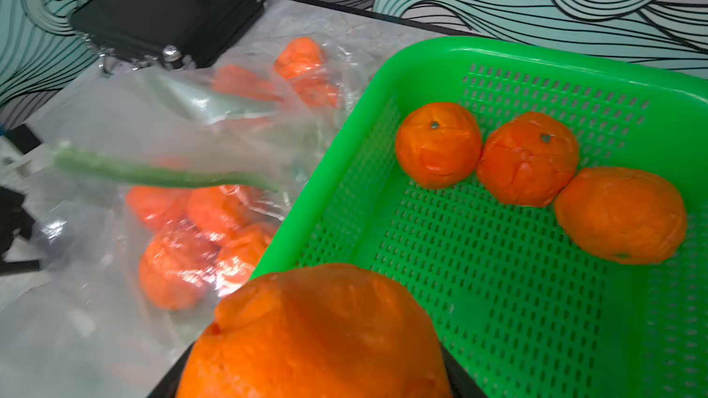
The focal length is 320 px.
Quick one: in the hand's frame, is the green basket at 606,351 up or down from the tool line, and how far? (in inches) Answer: 4.7 in down
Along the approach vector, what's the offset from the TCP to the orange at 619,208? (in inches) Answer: approx. 5.0 in
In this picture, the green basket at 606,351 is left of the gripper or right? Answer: right
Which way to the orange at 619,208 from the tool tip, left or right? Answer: right
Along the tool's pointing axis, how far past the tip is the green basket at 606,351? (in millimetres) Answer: approx. 90 mm
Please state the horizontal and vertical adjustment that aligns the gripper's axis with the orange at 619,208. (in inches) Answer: 8.5 in right, 1.2 in down
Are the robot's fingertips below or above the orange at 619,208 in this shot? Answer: below
